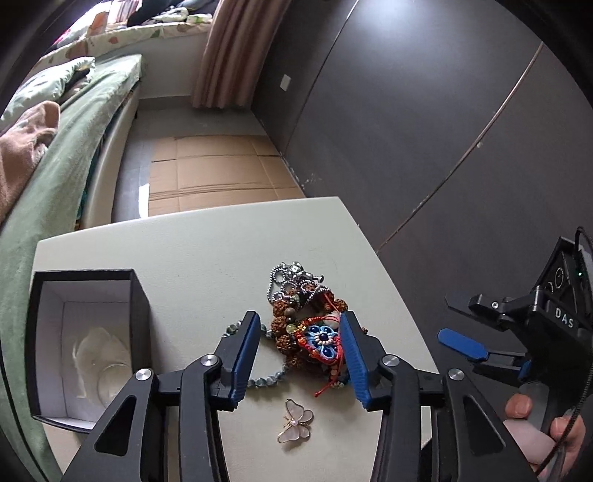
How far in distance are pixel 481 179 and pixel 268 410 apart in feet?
1.961

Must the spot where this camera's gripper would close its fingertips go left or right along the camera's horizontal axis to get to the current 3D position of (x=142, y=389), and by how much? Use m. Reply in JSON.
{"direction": "left", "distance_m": 0.053}

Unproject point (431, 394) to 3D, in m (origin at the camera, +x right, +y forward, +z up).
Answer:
(0.048, 0.060, -0.049)

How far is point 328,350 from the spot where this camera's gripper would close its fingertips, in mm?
63

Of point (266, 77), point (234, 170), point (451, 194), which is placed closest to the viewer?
point (451, 194)

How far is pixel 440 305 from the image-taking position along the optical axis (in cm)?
54.1

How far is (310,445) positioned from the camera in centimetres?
14.8

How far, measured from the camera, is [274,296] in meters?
0.218

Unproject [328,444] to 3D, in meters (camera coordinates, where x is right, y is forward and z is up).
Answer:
(0.027, 0.152, -0.166)

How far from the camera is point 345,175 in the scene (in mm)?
782

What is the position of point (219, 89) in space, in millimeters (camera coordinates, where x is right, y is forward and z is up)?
(-495, 1087, 1063)

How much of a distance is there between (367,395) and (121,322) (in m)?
0.193

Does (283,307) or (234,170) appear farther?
(234,170)

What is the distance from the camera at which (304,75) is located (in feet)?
2.734

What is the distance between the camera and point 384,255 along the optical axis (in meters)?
0.697

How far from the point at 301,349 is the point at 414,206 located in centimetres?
56.2

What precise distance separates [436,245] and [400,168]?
0.241 meters

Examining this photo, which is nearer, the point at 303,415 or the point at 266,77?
the point at 303,415

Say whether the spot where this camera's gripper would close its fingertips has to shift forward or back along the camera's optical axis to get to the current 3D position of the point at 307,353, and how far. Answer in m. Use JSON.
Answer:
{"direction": "forward", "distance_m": 0.036}

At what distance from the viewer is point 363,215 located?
0.745 m

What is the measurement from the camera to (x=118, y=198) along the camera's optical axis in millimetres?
671

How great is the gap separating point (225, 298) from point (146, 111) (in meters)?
1.625

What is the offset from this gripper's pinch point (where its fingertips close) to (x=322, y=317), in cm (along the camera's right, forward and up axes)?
(2.3, 7.6, -2.0)

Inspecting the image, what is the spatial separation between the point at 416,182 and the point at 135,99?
1430 mm

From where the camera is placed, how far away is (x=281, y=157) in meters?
1.144

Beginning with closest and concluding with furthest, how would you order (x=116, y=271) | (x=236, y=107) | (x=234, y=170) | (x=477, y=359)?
(x=116, y=271) < (x=477, y=359) < (x=234, y=170) < (x=236, y=107)
